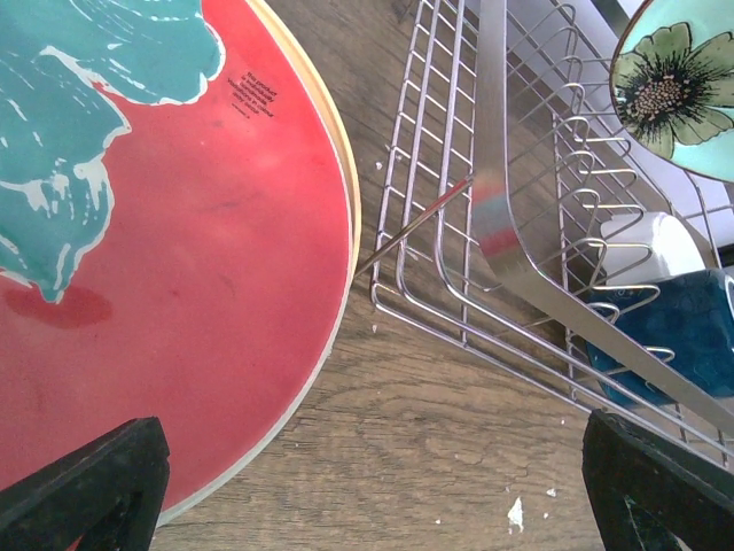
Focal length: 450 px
Operator: In the camera image, which side of the gripper is the dark blue mug near 689,320 on: left or right? Return JSON.
Robot: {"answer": "right"}
Operator: Answer right or left: which side of the teal-patterned plate near 673,56 is the gripper on in the image? Return JSON.
Robot: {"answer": "left"}
Operator: Does the gripper overshoot the dark blue mug near 689,320 with its fingertips when it advances 7.5 centimeters in its pointing direction? Return JSON.
Robot: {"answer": false}
Operator: Relative to the photo, should the teal-patterned plate near 673,56 be pushed down or up so it arrives at the dark blue mug near 689,320? Return JSON.
Robot: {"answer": "down"}
